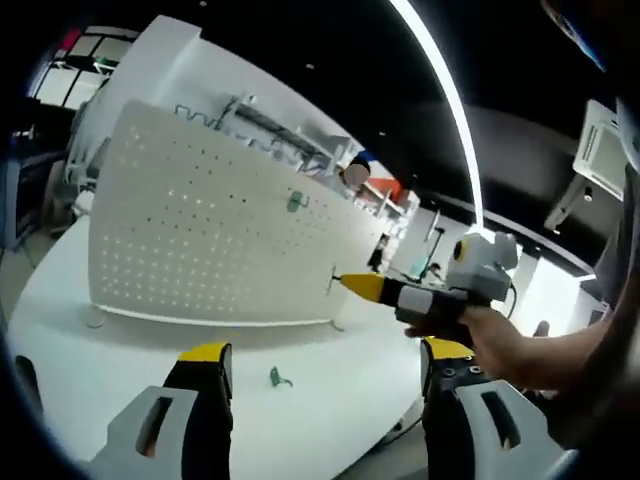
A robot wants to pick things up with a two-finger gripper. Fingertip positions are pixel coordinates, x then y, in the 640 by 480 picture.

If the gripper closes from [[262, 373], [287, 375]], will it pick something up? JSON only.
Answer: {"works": true}

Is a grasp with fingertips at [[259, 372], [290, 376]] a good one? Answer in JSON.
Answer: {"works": true}

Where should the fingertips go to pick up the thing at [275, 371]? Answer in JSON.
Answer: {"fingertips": [[263, 372], [287, 376]]}

